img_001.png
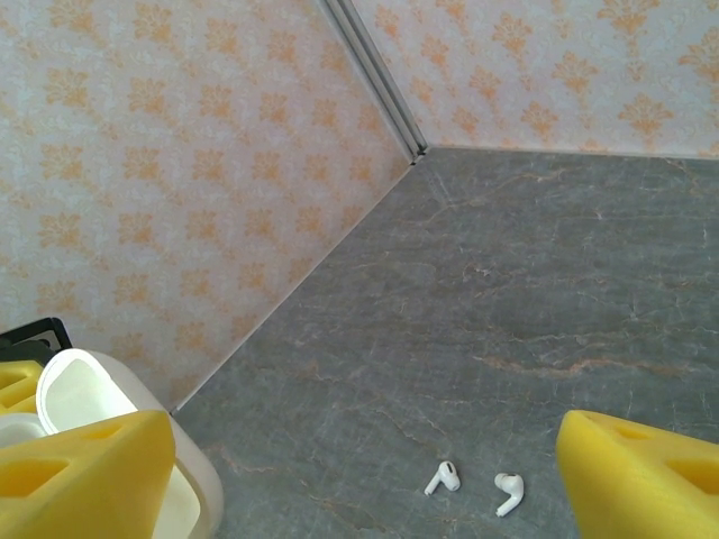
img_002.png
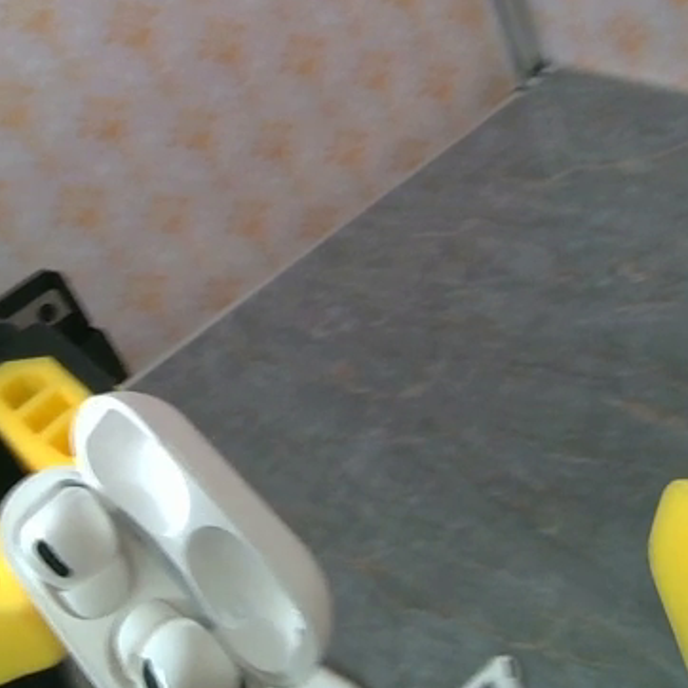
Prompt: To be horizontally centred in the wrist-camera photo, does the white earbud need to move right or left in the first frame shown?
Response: left

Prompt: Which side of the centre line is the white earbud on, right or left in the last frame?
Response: left

